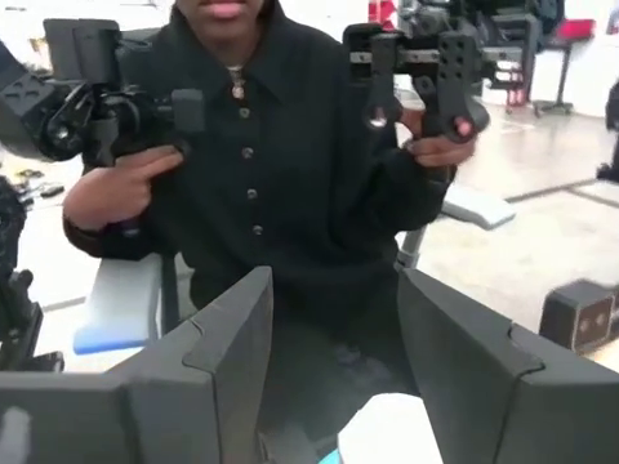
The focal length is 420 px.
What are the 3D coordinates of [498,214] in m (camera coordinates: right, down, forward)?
(0.322, -0.030, 0.719)

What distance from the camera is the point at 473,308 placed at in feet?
0.263

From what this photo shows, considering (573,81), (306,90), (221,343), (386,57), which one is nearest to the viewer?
(221,343)

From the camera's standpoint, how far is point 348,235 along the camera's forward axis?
1.903 feet

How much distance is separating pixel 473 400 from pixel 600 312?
32.2 centimetres

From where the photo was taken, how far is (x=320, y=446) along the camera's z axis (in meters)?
0.289

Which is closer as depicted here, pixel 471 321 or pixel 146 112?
pixel 471 321

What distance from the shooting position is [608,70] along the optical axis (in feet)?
15.542

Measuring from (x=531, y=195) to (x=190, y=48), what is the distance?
296.2cm

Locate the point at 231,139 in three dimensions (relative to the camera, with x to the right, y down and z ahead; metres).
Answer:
(-0.093, -0.110, 0.501)

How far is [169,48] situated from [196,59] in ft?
0.113

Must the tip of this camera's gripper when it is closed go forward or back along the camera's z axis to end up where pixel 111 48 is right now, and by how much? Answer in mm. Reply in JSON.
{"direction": "forward", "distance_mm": 256}

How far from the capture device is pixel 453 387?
77mm

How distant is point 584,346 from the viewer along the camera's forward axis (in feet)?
1.069

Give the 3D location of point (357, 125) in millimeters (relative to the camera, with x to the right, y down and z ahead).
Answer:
(61, -134, 529)

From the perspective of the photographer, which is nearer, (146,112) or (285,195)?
(146,112)

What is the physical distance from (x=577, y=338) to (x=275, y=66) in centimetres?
40.7

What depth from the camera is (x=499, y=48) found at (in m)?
0.319

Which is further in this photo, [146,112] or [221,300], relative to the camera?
[146,112]

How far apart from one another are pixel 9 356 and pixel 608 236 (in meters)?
2.723

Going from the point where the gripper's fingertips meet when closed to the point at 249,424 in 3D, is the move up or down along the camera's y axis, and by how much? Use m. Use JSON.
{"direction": "down", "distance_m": 0.020}

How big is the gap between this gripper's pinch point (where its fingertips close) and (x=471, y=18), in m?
0.310

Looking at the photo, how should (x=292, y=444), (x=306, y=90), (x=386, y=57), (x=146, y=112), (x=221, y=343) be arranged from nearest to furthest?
(x=221, y=343), (x=292, y=444), (x=386, y=57), (x=146, y=112), (x=306, y=90)

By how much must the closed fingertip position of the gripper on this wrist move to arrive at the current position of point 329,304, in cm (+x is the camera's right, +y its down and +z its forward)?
(1.9, 8.3, 48.0)

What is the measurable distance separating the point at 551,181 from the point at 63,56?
3.439m

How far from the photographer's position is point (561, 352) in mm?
65

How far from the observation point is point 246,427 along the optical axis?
8.1 cm
